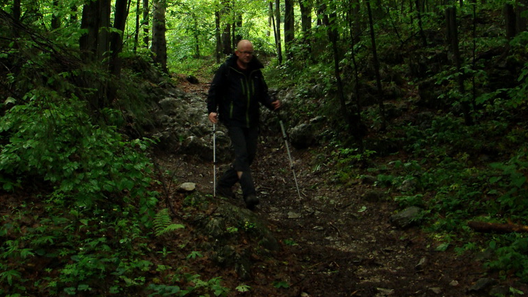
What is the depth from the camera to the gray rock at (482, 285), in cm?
394.7
